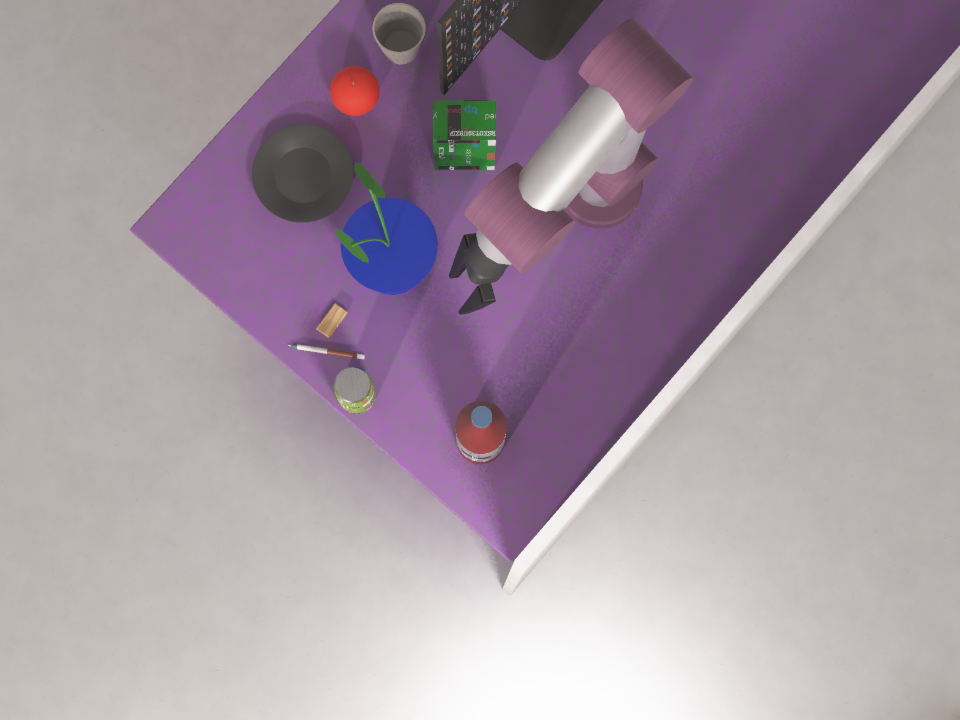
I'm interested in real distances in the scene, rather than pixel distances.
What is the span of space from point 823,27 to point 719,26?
0.557 ft

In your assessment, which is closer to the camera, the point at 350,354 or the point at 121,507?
the point at 350,354

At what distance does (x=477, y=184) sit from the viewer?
3186 millimetres

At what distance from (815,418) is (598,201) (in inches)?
38.94

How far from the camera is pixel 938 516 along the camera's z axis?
152.49 inches

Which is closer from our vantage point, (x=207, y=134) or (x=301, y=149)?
(x=301, y=149)

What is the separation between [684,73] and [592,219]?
584mm

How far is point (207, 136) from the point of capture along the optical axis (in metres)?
3.983

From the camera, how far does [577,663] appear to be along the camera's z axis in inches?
150.60

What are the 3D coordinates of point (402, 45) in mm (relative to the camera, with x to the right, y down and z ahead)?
(-126, -511, 3217)

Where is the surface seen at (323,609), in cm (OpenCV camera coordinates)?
(-30.4, 48.4, 383.8)

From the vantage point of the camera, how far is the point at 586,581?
3.850 meters

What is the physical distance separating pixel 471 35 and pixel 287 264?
0.485 metres

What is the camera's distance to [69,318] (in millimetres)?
3924

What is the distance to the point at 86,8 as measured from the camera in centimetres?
402.2

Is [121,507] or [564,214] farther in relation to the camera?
[121,507]

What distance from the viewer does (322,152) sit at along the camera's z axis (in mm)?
3188
